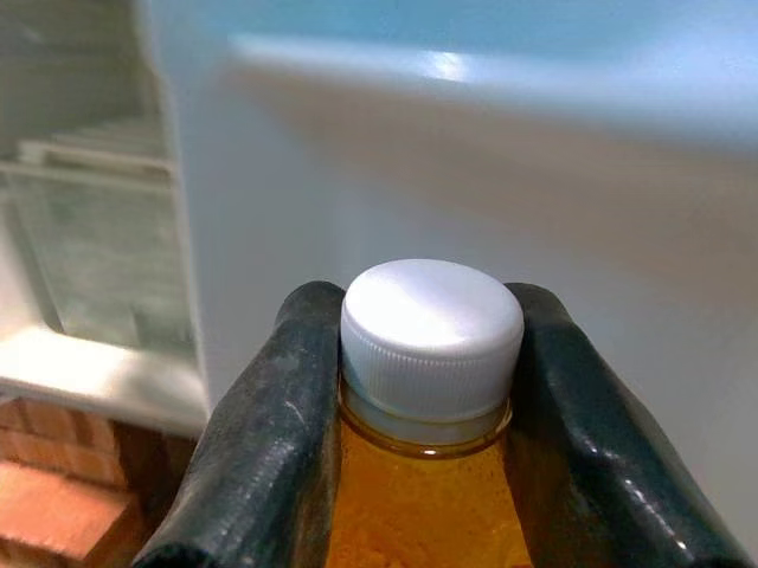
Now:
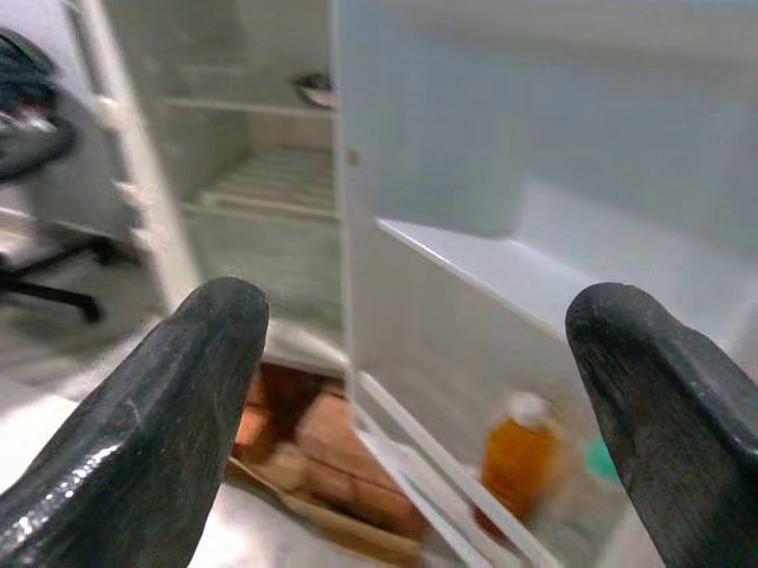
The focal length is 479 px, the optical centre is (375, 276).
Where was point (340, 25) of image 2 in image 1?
out of view
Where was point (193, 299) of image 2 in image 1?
on the gripper
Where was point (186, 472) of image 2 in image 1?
on the gripper
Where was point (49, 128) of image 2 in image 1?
out of view
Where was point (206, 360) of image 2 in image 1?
on the gripper
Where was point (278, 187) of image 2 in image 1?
[154, 142]
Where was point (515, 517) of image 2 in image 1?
out of view
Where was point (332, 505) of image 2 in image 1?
out of view
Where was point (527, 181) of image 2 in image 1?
out of view
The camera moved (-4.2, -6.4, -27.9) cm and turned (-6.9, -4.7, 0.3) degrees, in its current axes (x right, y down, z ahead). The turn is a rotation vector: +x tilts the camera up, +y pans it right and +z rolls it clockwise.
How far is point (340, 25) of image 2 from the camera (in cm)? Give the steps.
Match in image 1: out of view, so can't triangulate
Depth ≈ 36.5 cm
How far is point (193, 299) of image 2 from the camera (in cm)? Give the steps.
Match in image 1: it moves with the camera, so can't triangulate
Depth ≈ 8.3 cm
